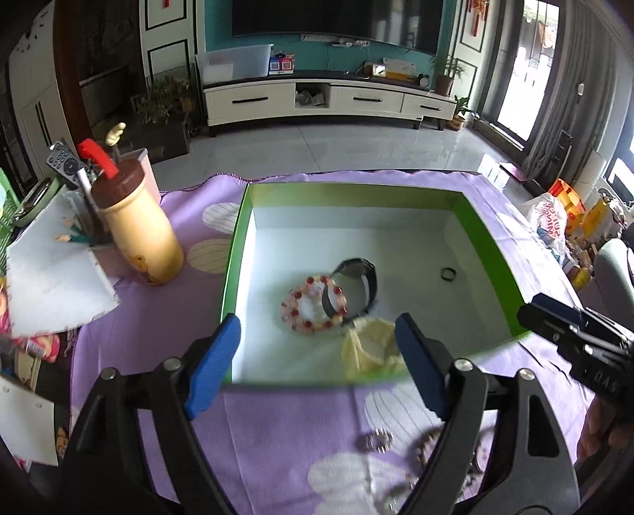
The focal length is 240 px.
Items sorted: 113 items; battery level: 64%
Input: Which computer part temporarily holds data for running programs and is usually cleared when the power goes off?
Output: RAM
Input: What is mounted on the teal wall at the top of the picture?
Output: A large flat-screen TV
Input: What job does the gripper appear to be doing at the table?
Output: Sorting jewelry and accessories into a box
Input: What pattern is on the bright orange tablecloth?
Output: The tablecloth is purple, with pale flowers
Input: Which one is deeper in the image, the green box at <233, 253> or the black watch at <356, 285>? Reply in plain English.
Output: That would be the black watch.
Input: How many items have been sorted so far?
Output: So far, 113 items have been sorted.
